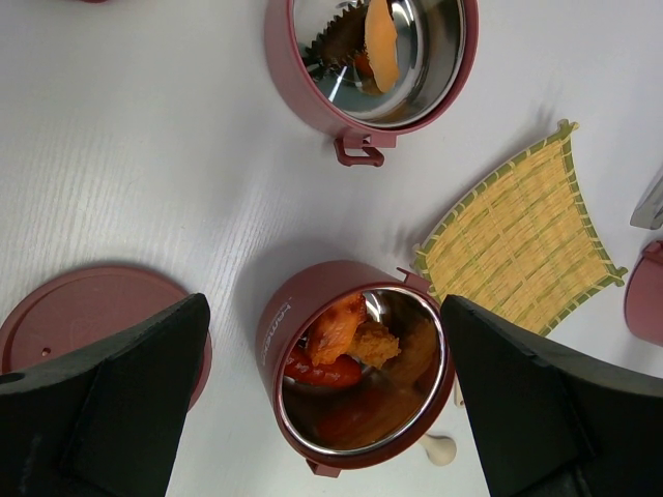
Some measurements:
* **the spot at pixel [604, 36] depth estimate:** 42.0 cm
* **the spot at pixel [377, 395]-the spot at pixel [352, 21] closer to camera:** The spot at pixel [352, 21]
* **camera range to the spot at pixel [105, 71]:** 26.9 cm
* **camera range to the spot at pixel [542, 382]:** 8.2 cm
* **dist the spot at pixel [509, 67] to the spot at pixel [377, 395]:** 33.2 cm
* **the spot at pixel [293, 402] depth value:** 33.7 cm
